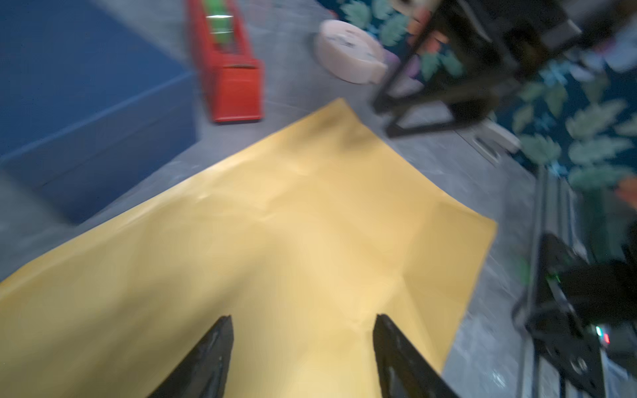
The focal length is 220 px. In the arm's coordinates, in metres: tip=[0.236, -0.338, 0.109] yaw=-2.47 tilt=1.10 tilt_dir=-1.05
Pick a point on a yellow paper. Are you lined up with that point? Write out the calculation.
Yellow paper: pixel (308, 236)
Where the gripper would land if it went straight down: (267, 347)
Offset right in the picture ≈ 0.031 m
Offset up in the picture ≈ 0.089 m
Picture right, in the arm's axes = (cos(yaw), sin(yaw)) = (cos(-2.47), sin(-2.47)) = (-0.783, -0.622)
Picture up, in the arm's axes = (-sin(yaw), cos(yaw)) = (0.622, -0.783)
Move = offset right * picture right + offset up * picture up = 0.031 * (-0.783, -0.622) + 0.089 * (0.622, -0.783) = (0.031, -0.089) m
Target = tip + move = (0.236, -0.338) + (0.031, -0.089) = (0.267, -0.427) m
Distance to move = sqrt(0.031^2 + (-0.089)^2) = 0.094 m
Lined up (within 0.02 m)? 0.094 >= 0.02, so no
